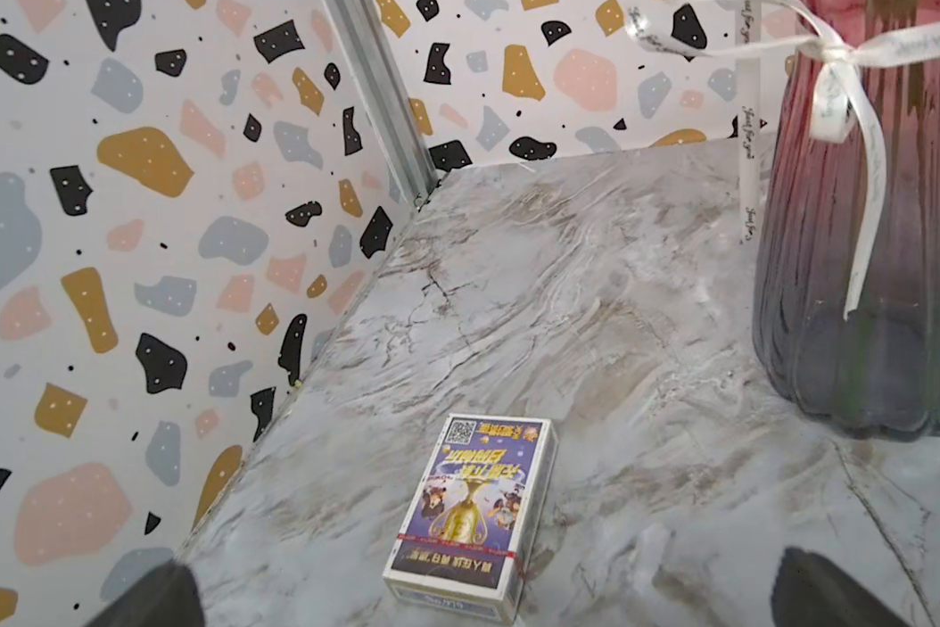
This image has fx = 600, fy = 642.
Operator: For the small printed card box located at (466,517), what's the left/right correction for the gripper (cm)?
Robot: Left by 1.0cm
Operator: If the gripper moves 9cm in the direction it points, is it still short of the small printed card box located at (466,517), or not? True or false?
Robot: True
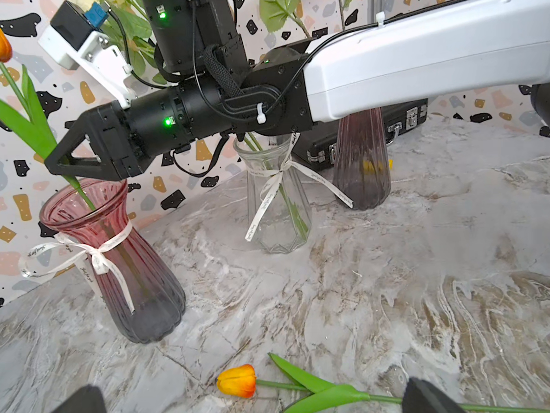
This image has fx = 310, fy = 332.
Operator: For the pink-red ribbed vase located at (126,267), what's the left/right correction for the gripper (cm)?
Robot: Left by 15.6cm
Operator: If the gripper moves 40cm in the direction it points, is it still short of the pink-red ribbed vase located at (126,267), or not? True or false?
Robot: False
